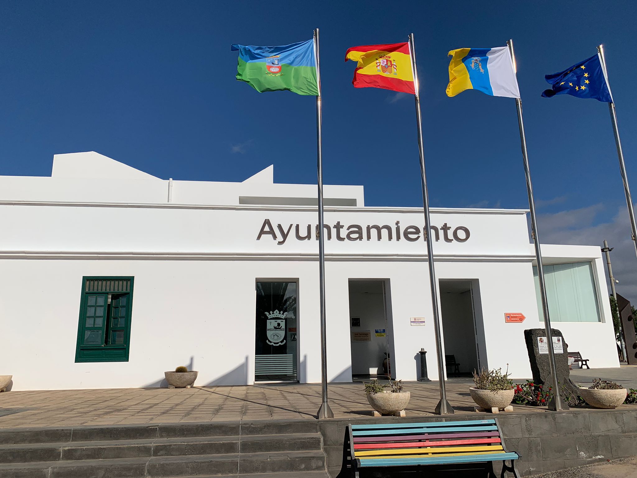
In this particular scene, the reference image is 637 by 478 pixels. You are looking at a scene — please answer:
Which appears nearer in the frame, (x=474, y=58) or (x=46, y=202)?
(x=474, y=58)

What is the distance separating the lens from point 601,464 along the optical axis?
6812 mm

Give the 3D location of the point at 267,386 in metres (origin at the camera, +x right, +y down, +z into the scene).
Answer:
(-1.38, 3.96, 12.00)

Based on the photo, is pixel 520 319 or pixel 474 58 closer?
pixel 474 58

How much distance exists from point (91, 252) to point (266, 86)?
7.42 m

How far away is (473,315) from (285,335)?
5.85 meters

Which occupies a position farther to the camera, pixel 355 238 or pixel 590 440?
pixel 355 238

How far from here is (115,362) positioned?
1182cm

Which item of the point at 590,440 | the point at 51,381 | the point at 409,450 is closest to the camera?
the point at 409,450

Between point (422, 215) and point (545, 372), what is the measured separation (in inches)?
255

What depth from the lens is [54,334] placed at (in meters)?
11.8

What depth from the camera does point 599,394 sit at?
7395mm

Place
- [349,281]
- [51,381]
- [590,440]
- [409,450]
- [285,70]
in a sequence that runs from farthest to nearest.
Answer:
[349,281], [51,381], [285,70], [590,440], [409,450]

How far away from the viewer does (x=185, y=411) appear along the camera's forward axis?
7.86m

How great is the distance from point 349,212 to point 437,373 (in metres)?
5.39

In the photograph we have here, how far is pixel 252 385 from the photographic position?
12.2m

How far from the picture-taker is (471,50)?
27.8 ft

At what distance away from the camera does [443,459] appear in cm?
575

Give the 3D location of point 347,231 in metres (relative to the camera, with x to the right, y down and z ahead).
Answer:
(0.88, -0.22, 13.49)

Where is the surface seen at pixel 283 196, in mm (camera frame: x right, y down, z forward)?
(-1852, -2228, 23406)

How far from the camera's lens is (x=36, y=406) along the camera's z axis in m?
8.61

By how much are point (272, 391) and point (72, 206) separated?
7704 millimetres

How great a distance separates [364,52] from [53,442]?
8.06 metres
